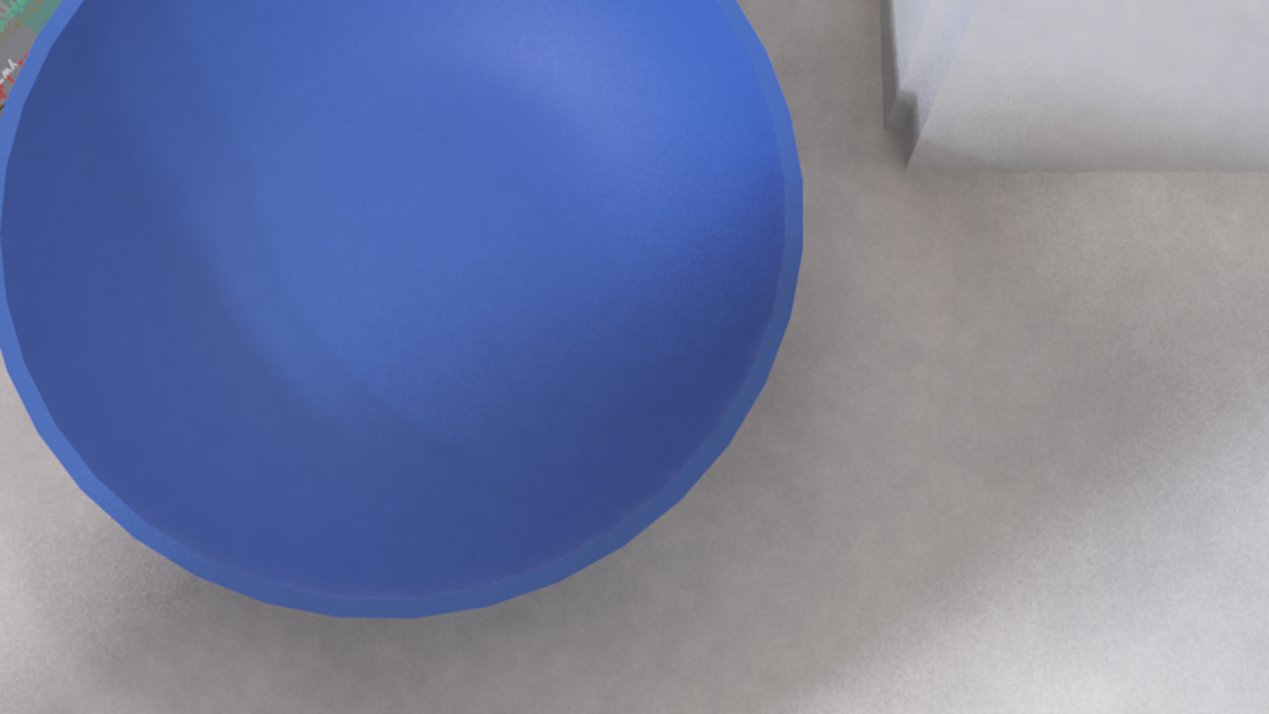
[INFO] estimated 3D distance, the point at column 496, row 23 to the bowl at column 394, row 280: 5.0 cm
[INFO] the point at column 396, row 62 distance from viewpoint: 37.3 cm
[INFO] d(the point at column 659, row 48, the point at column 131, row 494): 11.8 cm
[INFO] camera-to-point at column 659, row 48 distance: 35.8 cm
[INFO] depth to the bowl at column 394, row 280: 36.5 cm
